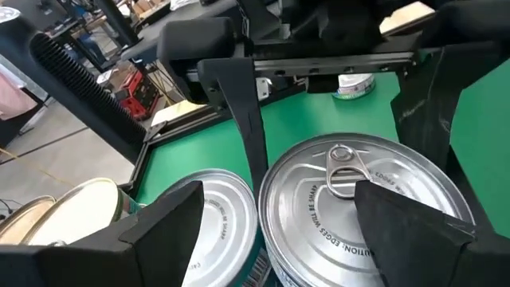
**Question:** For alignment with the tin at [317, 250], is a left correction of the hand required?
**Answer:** no

